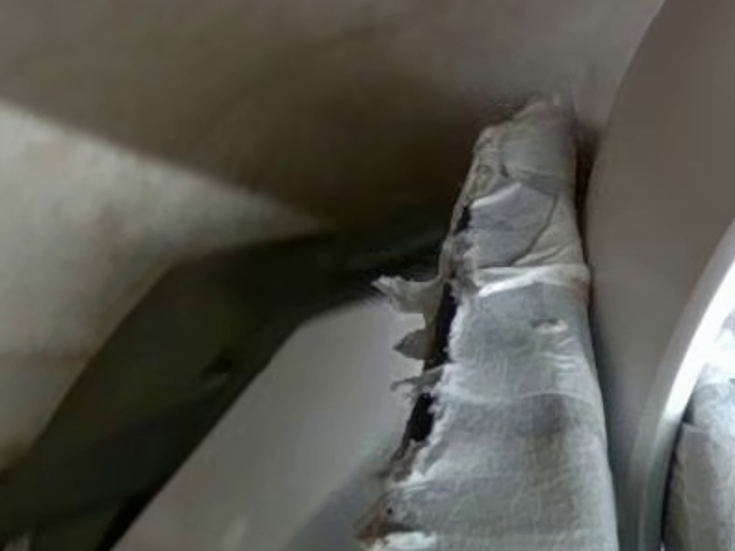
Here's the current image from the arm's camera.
(1) How far off is pixel column 186, row 162 from whoever took this picture?
Solution: 683 mm
(2) Depth reading at pixel column 219, row 449?
Solution: 499 mm
(3) Which sits closer to the camera, pixel column 260, row 440 or pixel column 463, row 38, in this frame?
Solution: pixel column 260, row 440
